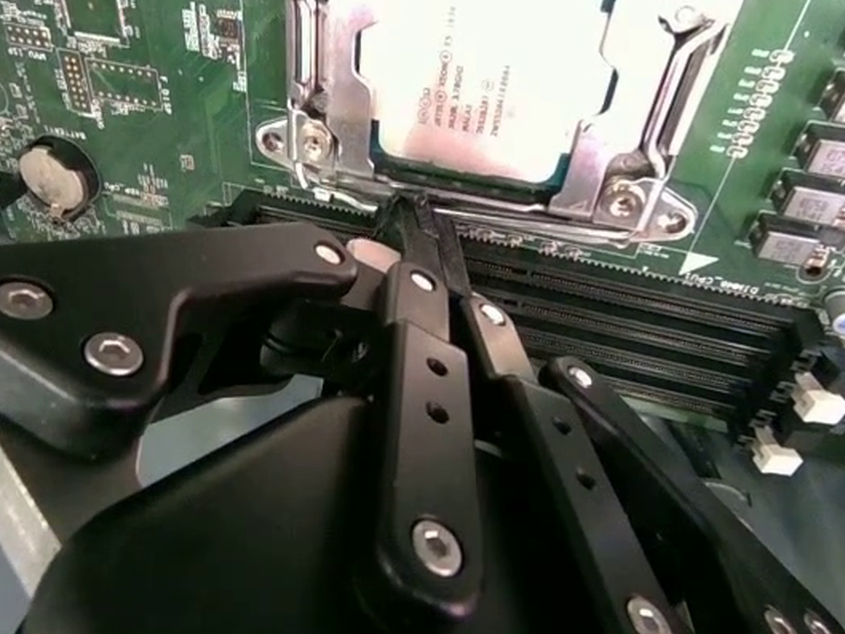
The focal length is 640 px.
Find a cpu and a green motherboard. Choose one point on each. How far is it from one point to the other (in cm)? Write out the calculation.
Cpu: at (494, 67), depth ≈ 12.4 cm
Green motherboard: at (136, 43), depth ≈ 15.2 cm
Gap in the image plane ≈ 8.2 cm
Depth gap = 15.2 - 12.4 = 2.8 cm
Total distance = √(gap in the image plane² + depth gap²) = √(8.2² + 2.8²) = 8.7 cm
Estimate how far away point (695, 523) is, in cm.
9.5
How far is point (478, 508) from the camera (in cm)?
7.2
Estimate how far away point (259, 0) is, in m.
0.137
